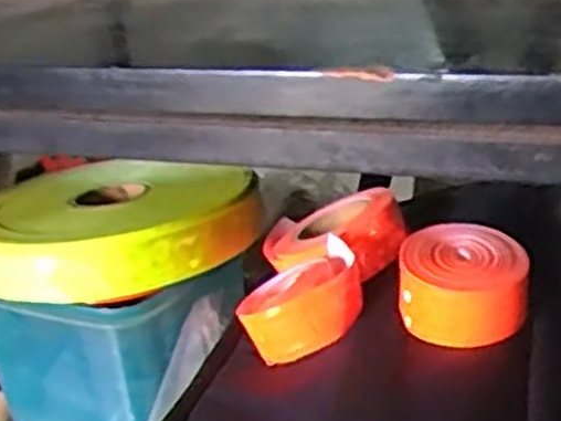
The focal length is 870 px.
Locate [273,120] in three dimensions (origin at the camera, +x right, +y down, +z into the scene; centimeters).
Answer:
(-0.3, -3.5, 34.4)

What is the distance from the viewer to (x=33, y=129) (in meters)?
0.391

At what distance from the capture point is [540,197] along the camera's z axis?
1.521ft

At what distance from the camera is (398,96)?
326 mm

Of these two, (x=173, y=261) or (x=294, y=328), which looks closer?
(x=294, y=328)

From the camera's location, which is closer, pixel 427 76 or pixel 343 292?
pixel 427 76

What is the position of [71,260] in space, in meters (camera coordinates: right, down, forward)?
(-0.094, 0.022, 0.402)

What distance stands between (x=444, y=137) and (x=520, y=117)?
0.098ft

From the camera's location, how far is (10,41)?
0.500m

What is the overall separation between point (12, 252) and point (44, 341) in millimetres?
53

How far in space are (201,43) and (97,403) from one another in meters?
0.191

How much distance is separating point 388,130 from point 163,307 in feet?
0.512

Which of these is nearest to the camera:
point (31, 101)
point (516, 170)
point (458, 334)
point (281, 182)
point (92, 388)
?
point (516, 170)

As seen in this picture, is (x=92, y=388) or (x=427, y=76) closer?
(x=427, y=76)

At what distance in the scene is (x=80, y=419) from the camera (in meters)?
0.469

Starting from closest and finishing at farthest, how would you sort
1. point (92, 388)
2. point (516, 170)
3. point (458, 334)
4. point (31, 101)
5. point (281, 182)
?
point (516, 170) < point (458, 334) < point (31, 101) < point (92, 388) < point (281, 182)

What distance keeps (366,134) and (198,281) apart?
0.139m

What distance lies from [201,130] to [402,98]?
0.299ft

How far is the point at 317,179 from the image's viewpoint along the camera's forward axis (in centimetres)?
59.2

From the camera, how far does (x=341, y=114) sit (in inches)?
13.17

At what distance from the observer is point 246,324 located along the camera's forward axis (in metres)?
0.382

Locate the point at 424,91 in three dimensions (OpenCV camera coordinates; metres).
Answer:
(0.053, -0.044, 0.319)

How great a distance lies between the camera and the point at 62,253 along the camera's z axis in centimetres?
40.6
